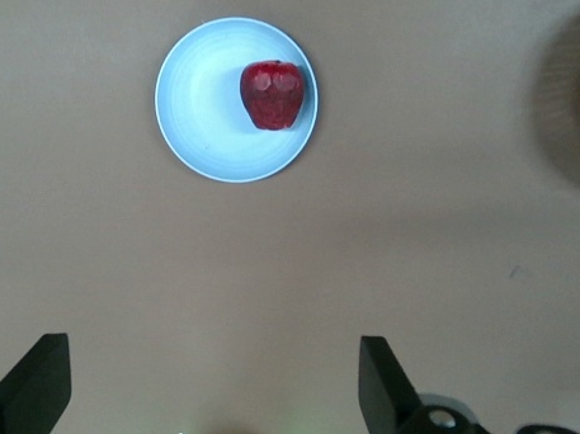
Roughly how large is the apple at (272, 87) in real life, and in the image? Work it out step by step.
Physical span: about 8.0 cm
Edge pixels: (272, 60), (272, 130)
Apparent span = 130 - 60 = 70 px
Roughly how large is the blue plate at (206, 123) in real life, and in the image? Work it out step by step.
Physical span: about 19.9 cm
Edge pixels: (236, 18), (236, 182)
Apparent span = 182 - 18 = 164 px
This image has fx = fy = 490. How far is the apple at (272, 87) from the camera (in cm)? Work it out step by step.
Depth = focal length * physical span / apparent span = 490 * 8.0 / 70 = 56.0 cm
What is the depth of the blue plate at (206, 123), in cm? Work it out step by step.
Depth = focal length * physical span / apparent span = 490 * 19.9 / 164 = 59.5 cm
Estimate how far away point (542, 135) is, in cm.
60.3
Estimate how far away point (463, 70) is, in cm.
59.6
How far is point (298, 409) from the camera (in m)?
0.69
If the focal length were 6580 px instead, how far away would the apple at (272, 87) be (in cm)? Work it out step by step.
Depth = focal length * physical span / apparent span = 6580 * 8.0 / 70 = 752.0 cm
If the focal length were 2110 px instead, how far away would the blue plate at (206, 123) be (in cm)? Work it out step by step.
Depth = focal length * physical span / apparent span = 2110 * 19.9 / 164 = 256.0 cm
